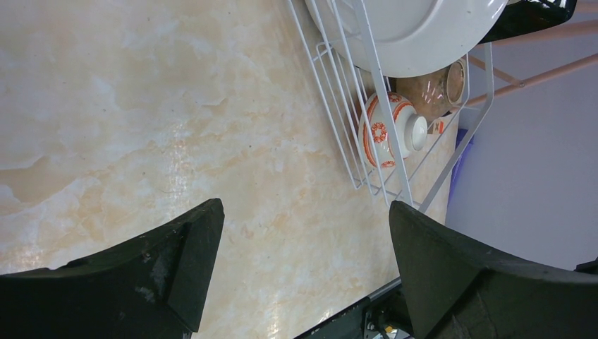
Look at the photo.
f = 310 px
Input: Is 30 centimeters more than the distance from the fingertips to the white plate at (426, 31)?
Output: Yes
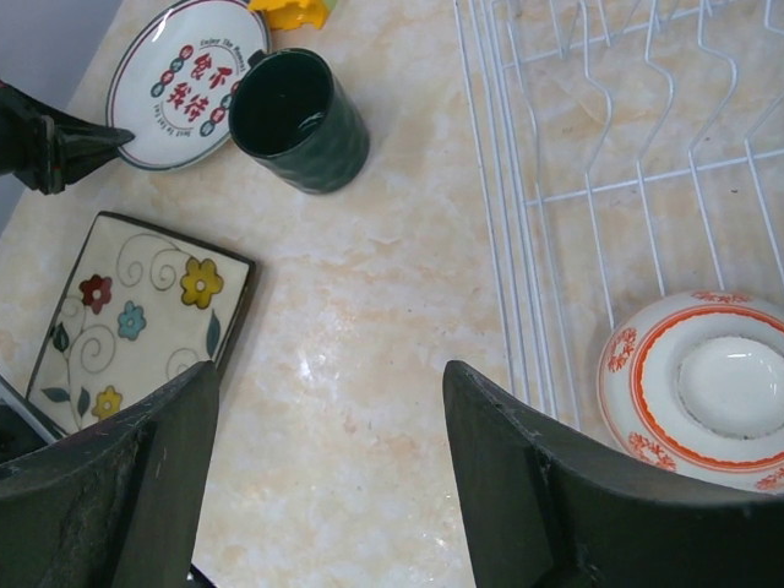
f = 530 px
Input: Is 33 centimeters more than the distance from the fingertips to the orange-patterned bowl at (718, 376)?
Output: Yes
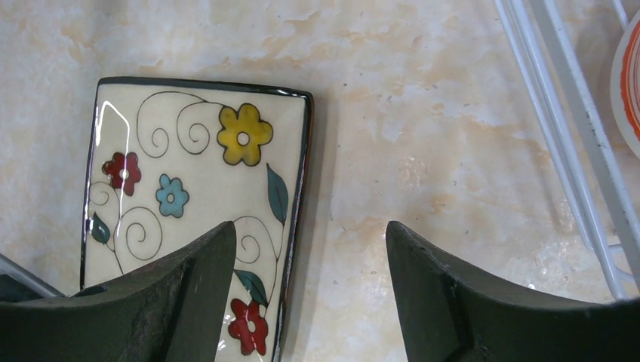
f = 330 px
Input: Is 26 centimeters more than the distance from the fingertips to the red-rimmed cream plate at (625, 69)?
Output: Yes
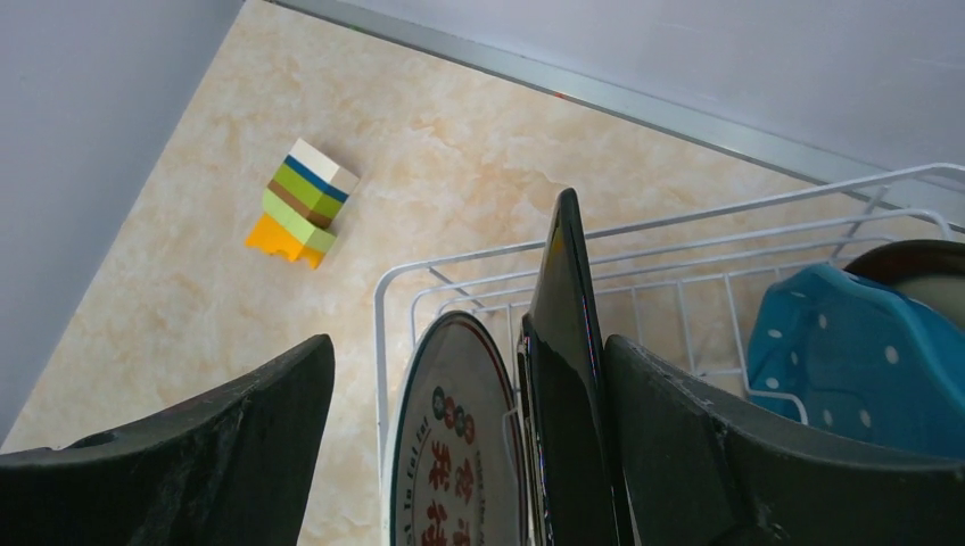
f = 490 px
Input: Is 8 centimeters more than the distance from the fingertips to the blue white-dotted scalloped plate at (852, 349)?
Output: No
